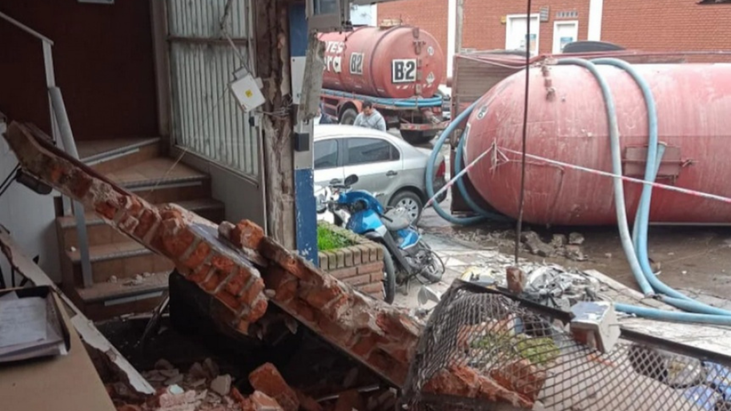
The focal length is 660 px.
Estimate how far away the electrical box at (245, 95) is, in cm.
494.5
